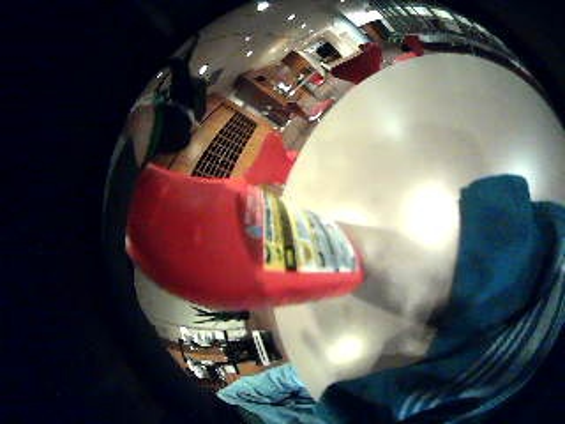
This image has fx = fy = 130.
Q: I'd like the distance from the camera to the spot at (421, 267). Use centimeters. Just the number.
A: 8.1
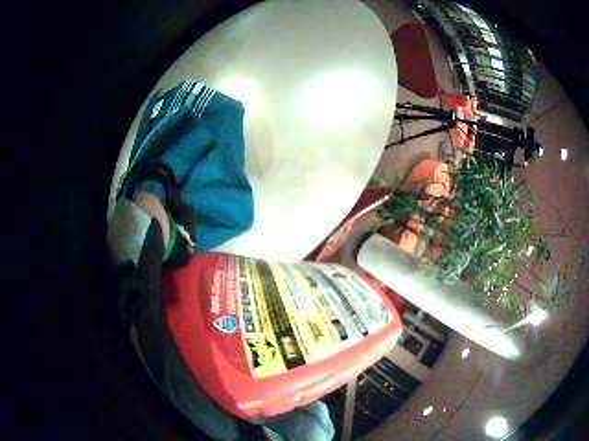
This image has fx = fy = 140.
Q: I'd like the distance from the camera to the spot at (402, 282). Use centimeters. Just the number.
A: 118.0
